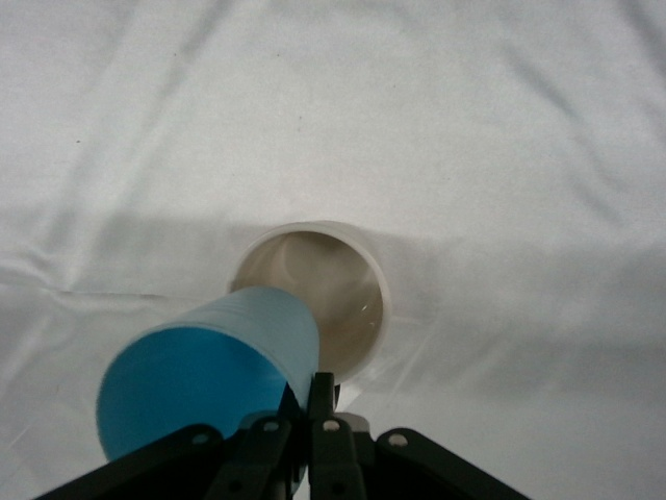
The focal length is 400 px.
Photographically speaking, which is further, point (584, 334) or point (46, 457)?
point (46, 457)

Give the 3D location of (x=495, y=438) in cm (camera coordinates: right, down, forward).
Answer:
(12.3, 14.2, 30.9)

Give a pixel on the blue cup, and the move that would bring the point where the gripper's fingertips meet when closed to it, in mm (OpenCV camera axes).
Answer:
(208,374), offset (-54, -2, 38)

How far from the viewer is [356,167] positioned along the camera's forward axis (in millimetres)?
292

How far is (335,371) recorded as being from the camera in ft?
0.841

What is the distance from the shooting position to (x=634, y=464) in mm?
300

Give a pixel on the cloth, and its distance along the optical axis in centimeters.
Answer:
(416, 126), 28.3 centimeters

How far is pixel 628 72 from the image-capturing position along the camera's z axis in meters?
0.262

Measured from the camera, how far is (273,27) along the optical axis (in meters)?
0.284

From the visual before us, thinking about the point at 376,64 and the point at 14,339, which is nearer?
the point at 376,64

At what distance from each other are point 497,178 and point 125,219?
0.930ft

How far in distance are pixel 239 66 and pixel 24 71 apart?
0.172 metres

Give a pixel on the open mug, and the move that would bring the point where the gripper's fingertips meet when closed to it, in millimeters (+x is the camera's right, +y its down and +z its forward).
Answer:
(358,276), offset (27, -46, 134)

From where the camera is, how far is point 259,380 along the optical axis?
22.1 centimetres

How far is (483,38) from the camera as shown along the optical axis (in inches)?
10.61

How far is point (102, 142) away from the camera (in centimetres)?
31.0

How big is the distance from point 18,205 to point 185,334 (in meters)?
0.241

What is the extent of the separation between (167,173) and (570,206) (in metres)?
0.296

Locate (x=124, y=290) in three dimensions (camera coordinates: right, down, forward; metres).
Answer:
(-0.173, 0.029, 0.327)

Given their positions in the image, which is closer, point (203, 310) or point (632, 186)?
point (203, 310)
